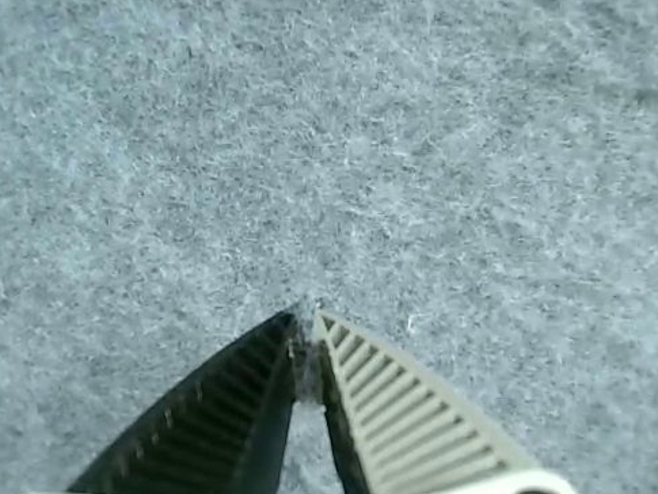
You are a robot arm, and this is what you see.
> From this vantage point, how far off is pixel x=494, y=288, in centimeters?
15.1
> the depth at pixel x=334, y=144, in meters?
0.145
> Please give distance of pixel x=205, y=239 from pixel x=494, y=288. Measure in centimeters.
7.2
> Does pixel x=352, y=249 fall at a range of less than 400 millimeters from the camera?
yes
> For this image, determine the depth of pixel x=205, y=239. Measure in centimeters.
15.1
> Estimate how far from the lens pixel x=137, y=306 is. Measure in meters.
0.155
